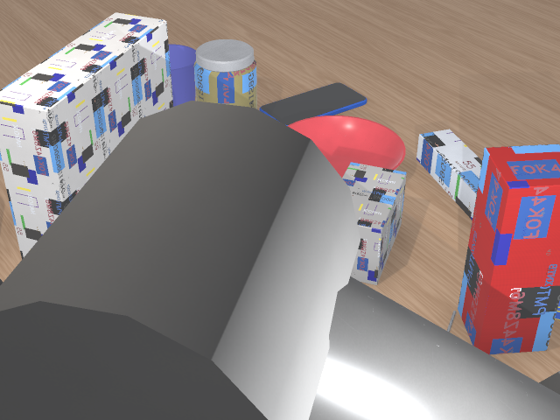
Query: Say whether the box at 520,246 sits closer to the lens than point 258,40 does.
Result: yep
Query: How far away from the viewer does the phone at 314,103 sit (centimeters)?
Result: around 122.4 centimeters
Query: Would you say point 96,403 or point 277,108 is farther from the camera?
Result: point 277,108
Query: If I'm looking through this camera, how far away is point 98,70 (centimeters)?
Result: around 65.3 centimeters
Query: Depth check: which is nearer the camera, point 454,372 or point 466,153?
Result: point 454,372
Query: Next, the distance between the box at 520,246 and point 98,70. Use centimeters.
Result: around 39.3 centimeters
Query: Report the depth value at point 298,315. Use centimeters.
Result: around 24.0 centimeters
